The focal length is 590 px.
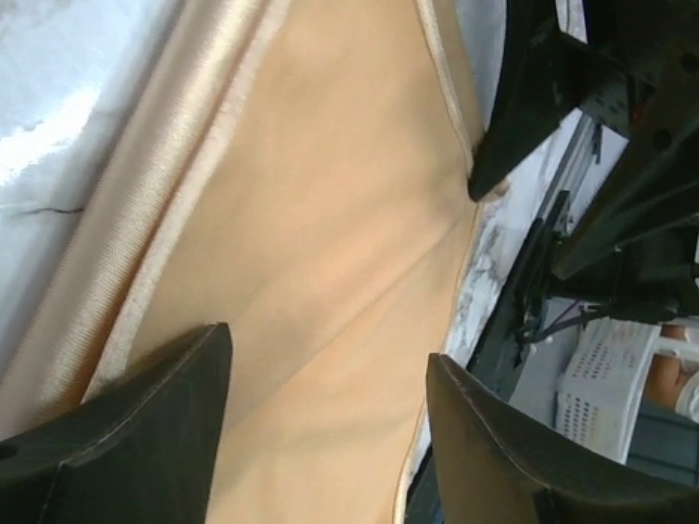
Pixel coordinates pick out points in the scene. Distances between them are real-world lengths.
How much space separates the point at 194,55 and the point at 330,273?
0.297 feet

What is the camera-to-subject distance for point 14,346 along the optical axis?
10.7 centimetres

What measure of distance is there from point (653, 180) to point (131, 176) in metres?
0.224

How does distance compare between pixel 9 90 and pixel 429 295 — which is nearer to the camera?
pixel 9 90

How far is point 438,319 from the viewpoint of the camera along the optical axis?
0.318m

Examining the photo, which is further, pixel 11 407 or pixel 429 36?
pixel 429 36

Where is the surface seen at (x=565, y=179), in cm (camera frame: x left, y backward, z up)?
(-23.5, -63.7, 8.9)

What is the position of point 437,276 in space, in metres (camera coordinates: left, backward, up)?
(-0.046, -0.305, -0.008)

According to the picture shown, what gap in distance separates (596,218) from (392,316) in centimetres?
10.2

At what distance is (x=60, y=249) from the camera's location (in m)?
0.113

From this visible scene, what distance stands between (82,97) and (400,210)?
153 mm

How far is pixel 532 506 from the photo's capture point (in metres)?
0.060

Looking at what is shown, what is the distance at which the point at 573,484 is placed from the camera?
65 millimetres

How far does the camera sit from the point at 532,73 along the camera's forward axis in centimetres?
29.7

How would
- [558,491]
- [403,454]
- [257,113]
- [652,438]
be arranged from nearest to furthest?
[558,491] < [257,113] < [403,454] < [652,438]

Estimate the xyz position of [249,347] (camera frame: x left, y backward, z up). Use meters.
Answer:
(0.029, -0.170, -0.025)

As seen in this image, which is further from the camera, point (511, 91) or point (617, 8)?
point (511, 91)

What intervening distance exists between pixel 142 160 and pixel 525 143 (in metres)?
0.253

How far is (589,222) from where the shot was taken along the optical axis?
0.266m

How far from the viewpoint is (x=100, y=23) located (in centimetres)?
11.4

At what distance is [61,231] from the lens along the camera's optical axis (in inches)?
4.43

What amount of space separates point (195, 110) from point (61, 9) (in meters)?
0.032

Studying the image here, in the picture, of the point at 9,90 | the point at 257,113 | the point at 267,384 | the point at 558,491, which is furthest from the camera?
the point at 267,384
